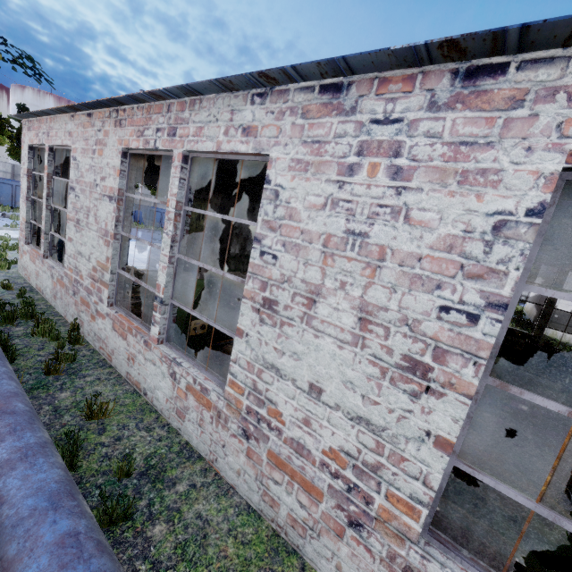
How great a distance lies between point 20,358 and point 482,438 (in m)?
9.49

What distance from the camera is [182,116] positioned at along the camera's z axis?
4.22 metres

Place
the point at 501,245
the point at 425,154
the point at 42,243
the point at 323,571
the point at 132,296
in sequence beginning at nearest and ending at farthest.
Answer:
the point at 501,245
the point at 425,154
the point at 323,571
the point at 42,243
the point at 132,296

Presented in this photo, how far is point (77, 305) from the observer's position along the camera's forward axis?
693cm

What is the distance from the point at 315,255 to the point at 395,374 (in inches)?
54.1

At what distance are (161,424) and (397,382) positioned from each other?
3.94 metres

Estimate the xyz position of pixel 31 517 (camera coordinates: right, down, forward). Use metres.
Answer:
(-1.71, 1.56, 1.93)

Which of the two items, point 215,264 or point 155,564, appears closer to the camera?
point 155,564

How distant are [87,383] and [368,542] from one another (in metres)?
5.12

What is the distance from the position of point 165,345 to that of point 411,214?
434 centimetres

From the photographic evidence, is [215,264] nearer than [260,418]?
No

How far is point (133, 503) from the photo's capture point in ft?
10.4

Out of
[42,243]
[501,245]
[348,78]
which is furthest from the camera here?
[42,243]

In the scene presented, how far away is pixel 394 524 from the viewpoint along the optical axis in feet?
8.54

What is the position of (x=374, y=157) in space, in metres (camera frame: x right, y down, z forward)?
(0.80, -1.16, 2.59)

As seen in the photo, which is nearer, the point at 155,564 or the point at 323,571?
the point at 155,564

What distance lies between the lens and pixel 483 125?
2111mm

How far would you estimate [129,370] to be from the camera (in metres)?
5.49

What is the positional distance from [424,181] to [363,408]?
6.91ft

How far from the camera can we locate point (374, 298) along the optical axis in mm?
2639

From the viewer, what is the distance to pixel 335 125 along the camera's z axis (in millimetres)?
2801

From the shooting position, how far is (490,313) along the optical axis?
213 centimetres

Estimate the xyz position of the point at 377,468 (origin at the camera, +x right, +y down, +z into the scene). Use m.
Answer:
(0.86, 1.71, 2.68)
